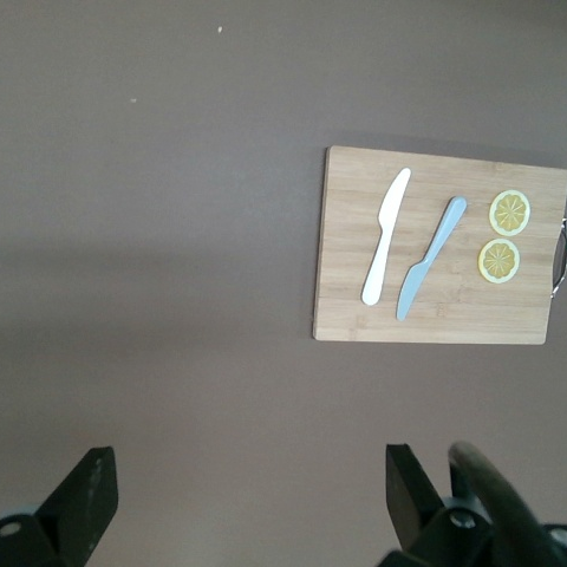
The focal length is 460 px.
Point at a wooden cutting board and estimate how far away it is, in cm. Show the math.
Position in the image: (457, 307)
Edge pixels: (434, 341), (449, 158)
Apparent size = √((449 - 434)² + (341 - 158)²) = 184 px
Physical size ≈ 23.5 cm
Distance from the camera = focal length × physical size / apparent size = 460 × 23.5 / 184 = 58.8 cm
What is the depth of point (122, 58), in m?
0.502
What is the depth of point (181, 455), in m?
0.579
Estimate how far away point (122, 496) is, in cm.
57.4
